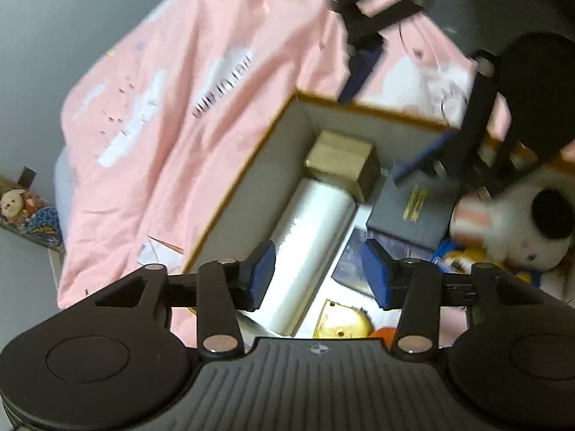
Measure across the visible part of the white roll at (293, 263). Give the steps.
Real size ≈ 15.6 cm
Endpoints: (262, 325), (332, 186)
Size in pixels = √((332 - 262)² + (325 - 186)²) = 156 px
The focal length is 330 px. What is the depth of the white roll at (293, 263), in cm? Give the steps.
Depth = focal length · real size / size in pixels = 330 · 15.6 / 156 = 33.0 cm
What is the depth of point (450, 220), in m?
0.282
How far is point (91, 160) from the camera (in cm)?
58.5
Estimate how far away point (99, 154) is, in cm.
57.6
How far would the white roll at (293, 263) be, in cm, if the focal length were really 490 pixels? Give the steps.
Depth = focal length · real size / size in pixels = 490 · 15.6 / 156 = 49.0 cm
